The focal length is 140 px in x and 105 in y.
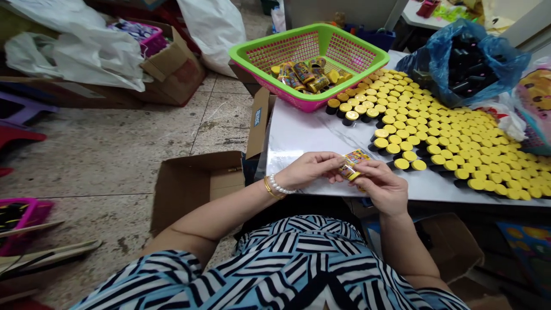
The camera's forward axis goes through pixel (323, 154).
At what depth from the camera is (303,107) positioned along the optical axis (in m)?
0.35

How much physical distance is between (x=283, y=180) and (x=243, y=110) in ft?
4.01

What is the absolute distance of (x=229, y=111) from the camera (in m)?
1.14

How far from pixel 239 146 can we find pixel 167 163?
413 millimetres

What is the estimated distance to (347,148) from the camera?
0.34m

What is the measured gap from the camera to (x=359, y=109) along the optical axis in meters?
0.35

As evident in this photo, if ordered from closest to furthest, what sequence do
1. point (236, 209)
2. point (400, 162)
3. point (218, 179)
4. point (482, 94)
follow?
point (236, 209), point (400, 162), point (482, 94), point (218, 179)

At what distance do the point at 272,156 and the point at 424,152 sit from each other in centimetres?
39.4

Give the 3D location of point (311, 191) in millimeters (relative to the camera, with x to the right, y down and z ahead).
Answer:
(-25, 105, 294)

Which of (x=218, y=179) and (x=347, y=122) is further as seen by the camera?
(x=218, y=179)

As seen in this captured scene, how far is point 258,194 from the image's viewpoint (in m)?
0.23

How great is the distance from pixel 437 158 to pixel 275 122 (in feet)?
1.34

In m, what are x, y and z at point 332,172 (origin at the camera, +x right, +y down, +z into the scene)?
(0.017, 0.049, 0.266)

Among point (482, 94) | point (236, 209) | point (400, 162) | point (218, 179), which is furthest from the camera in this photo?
point (218, 179)

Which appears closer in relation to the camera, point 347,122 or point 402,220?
point 402,220

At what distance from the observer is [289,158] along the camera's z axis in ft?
1.04

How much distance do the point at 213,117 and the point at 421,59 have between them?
1.36 m

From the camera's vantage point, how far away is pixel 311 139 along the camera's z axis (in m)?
0.34

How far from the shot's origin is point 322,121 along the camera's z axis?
371 millimetres

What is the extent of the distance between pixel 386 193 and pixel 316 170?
124mm

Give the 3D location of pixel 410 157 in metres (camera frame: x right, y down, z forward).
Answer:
(0.200, 0.011, 0.321)

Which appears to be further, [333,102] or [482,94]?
[482,94]

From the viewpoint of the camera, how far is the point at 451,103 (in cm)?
39.4
